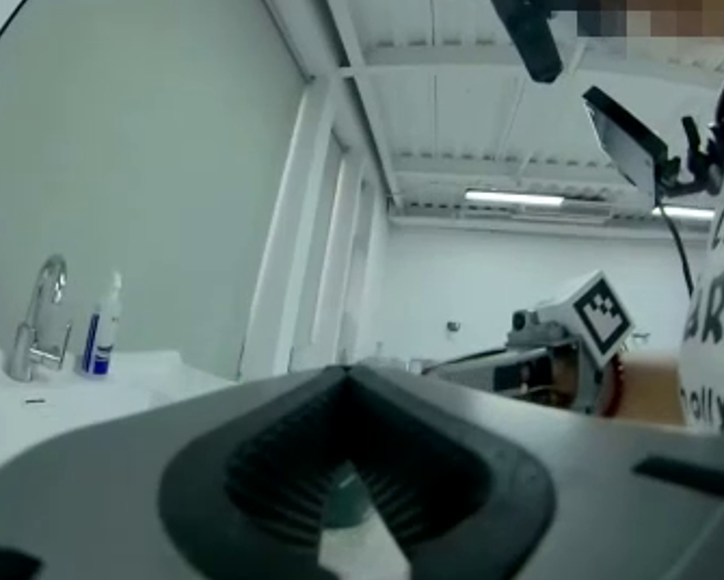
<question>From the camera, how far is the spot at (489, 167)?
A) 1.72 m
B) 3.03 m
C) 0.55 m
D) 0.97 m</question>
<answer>B)</answer>
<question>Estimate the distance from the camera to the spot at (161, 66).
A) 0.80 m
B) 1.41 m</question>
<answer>A)</answer>
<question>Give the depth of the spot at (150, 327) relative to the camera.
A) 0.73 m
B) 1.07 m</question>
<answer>B)</answer>
